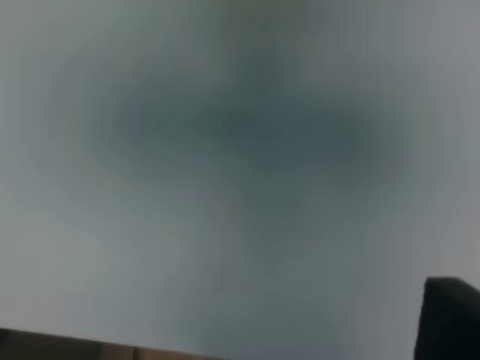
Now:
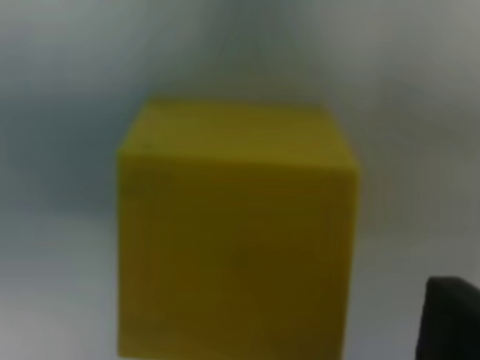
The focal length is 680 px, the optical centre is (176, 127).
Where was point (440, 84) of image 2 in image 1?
out of view
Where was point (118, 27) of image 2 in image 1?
out of view
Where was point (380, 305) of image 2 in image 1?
[369, 41]
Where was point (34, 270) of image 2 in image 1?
[158, 10]
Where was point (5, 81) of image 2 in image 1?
out of view
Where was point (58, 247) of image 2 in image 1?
out of view
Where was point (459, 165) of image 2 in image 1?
out of view
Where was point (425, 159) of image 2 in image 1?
out of view
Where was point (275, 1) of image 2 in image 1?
out of view
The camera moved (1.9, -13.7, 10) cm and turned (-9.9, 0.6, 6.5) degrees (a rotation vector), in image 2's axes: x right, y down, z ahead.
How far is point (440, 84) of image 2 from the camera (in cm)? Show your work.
In image 1: out of view, so can't triangulate
Depth ≈ 15.5 cm
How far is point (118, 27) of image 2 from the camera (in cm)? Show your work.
In image 1: out of view, so can't triangulate
Depth ≈ 16.0 cm
